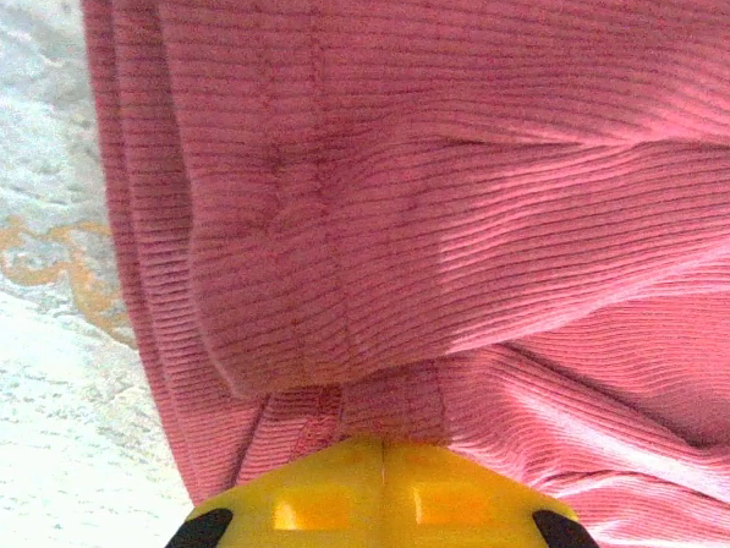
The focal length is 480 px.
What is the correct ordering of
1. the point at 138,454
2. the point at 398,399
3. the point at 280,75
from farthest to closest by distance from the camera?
the point at 138,454 → the point at 398,399 → the point at 280,75

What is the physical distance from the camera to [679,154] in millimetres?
70

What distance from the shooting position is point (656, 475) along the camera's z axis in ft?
0.36

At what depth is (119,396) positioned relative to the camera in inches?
3.81

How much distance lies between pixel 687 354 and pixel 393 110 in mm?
81

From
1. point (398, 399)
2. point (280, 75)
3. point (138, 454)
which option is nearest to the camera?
point (280, 75)

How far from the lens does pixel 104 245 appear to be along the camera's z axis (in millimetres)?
77

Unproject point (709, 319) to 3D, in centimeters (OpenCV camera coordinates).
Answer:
(6.8, 0.9, 9.2)

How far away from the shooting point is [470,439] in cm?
8.5

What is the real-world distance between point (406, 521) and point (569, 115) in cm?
5.7

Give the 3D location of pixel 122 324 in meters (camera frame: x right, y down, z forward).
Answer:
(-0.043, 0.009, 0.087)

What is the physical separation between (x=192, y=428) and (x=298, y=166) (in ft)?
0.19

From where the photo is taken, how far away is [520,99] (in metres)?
0.06

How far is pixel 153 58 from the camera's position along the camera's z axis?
0.06 metres

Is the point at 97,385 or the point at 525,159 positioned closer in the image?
the point at 525,159

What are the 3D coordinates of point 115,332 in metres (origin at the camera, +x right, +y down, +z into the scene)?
(-0.045, 0.011, 0.087)

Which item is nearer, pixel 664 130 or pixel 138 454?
pixel 664 130

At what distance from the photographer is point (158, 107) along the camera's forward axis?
64 mm

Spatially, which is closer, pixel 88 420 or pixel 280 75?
pixel 280 75

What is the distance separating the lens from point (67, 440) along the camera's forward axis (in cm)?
10.3

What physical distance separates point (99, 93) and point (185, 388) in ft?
0.17

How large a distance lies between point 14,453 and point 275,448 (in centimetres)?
5.8

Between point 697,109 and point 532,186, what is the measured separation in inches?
0.95
